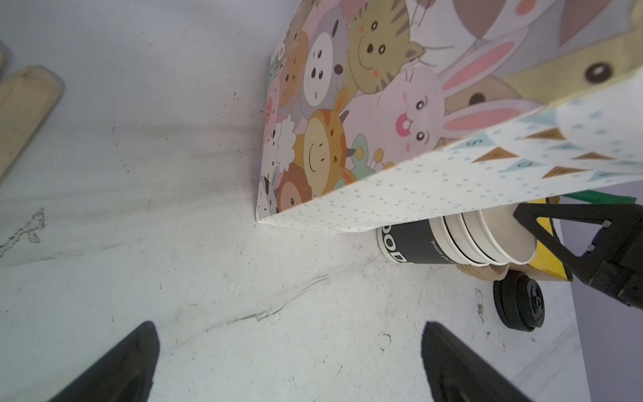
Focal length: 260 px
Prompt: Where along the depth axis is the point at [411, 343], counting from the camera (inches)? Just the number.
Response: 14.6

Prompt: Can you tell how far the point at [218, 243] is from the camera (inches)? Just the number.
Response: 10.1

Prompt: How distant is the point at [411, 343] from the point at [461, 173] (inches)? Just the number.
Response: 11.8

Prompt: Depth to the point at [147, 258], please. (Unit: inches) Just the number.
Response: 8.7

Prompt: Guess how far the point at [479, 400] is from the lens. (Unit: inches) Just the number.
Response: 2.9

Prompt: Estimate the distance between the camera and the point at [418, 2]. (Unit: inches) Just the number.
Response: 5.2

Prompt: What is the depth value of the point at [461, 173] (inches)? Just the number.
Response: 5.5

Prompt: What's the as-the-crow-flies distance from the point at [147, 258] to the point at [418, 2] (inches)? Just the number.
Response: 10.3

